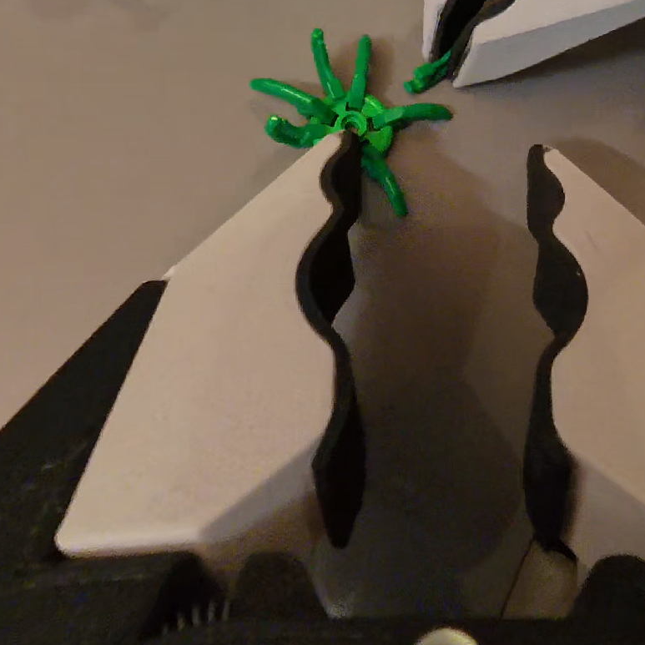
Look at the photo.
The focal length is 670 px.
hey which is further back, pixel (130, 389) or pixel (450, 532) Pixel (450, 532)
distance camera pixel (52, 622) Approx. 6.7 centimetres
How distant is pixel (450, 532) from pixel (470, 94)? Approx. 10.0 centimetres
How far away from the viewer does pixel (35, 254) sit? Approx. 15.1 centimetres
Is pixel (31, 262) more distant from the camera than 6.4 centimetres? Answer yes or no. Yes
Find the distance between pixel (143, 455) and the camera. Approx. 7.9 centimetres
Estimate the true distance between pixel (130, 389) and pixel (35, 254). Approx. 7.7 centimetres
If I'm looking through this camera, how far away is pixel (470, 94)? Approx. 15.7 centimetres
